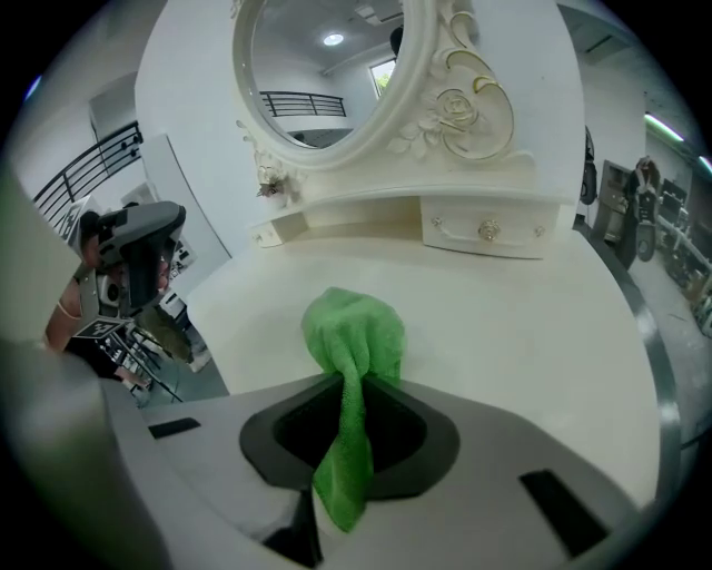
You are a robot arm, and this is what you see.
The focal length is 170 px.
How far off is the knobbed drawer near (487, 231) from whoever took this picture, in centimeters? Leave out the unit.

15.4

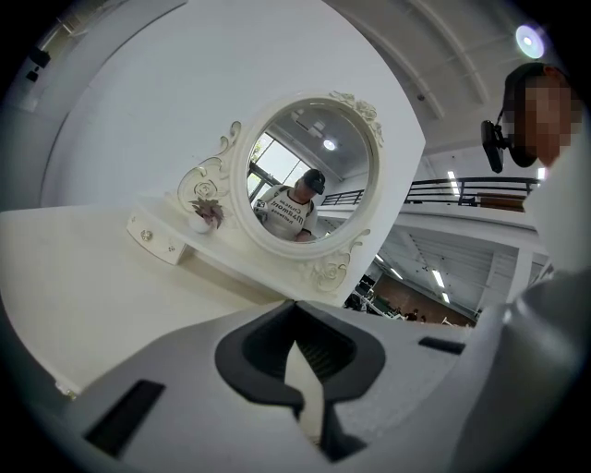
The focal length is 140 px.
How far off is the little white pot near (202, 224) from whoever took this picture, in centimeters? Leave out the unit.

30.5

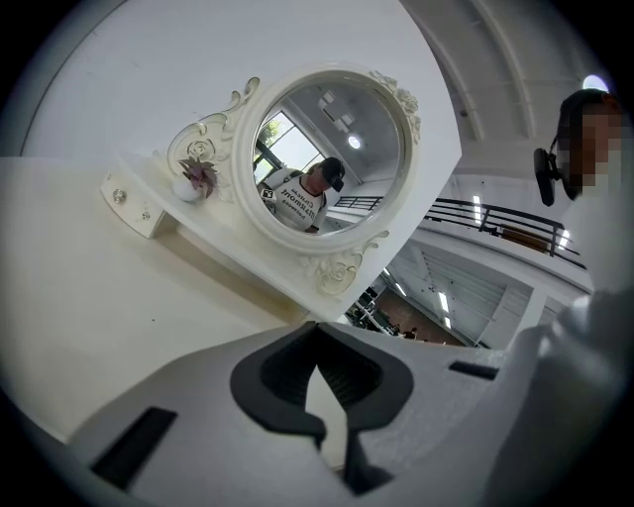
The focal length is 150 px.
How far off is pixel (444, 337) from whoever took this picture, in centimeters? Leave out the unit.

378.8

